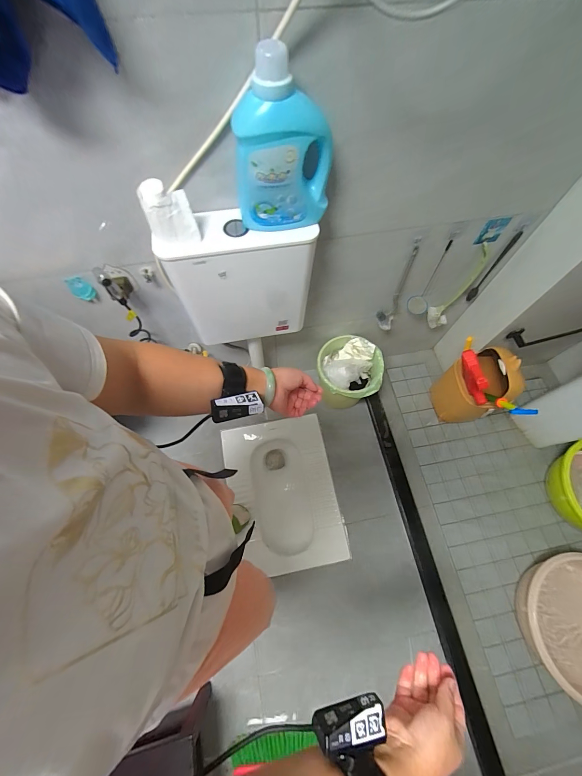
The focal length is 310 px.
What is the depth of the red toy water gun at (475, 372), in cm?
91.4
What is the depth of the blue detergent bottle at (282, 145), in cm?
53.8
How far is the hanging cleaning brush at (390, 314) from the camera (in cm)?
100.9
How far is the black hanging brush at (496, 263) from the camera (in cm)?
101.8
